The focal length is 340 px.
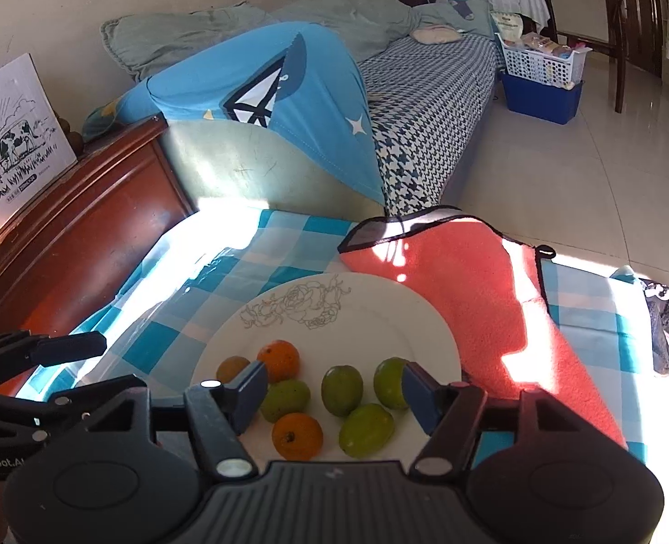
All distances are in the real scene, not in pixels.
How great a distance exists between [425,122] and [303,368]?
1.606 ft

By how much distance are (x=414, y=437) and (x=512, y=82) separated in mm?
1690

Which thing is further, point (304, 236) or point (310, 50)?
point (304, 236)

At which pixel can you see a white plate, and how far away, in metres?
[383, 301], 0.274 metres

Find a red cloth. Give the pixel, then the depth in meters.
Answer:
(474, 292), 0.239 meters

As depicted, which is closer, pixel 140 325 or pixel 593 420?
pixel 593 420

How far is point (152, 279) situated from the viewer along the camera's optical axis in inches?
16.08

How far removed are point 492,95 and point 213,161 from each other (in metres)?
1.316

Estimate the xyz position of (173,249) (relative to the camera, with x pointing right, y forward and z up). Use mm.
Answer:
(-230, 448, 34)

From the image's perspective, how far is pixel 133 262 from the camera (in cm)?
43.5

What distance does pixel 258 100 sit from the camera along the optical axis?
1.081 ft

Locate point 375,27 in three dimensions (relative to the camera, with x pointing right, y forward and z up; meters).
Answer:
(0.167, 1.115, 1.004)

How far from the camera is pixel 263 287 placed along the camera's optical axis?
343mm

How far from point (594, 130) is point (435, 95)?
3.884ft

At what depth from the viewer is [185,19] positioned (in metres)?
0.642

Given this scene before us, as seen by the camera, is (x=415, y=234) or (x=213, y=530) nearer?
(x=213, y=530)

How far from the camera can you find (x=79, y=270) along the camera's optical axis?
1.169 ft

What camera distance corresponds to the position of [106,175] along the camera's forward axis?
368mm

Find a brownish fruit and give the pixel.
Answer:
(232, 369)

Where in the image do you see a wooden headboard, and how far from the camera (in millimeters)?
[65, 237], 330 millimeters

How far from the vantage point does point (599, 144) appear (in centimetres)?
105.4
